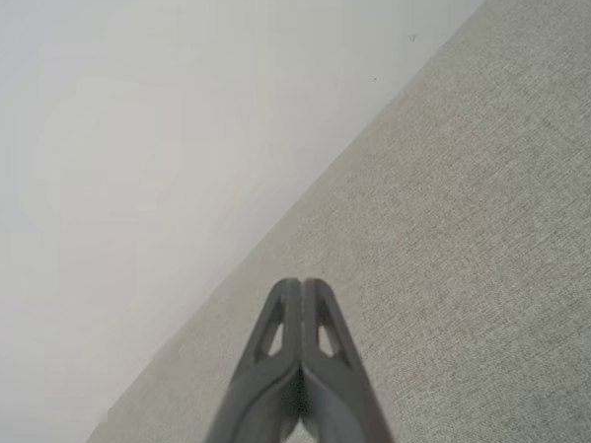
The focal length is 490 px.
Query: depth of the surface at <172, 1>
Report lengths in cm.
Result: 46.5 cm
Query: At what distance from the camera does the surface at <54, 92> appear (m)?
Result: 0.483 m
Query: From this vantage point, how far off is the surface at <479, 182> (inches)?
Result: 9.9 in
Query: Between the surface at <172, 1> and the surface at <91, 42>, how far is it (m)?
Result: 0.089 m
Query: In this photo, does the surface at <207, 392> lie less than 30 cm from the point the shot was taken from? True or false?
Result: false
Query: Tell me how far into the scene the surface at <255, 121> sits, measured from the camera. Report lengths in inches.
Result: 20.6 in
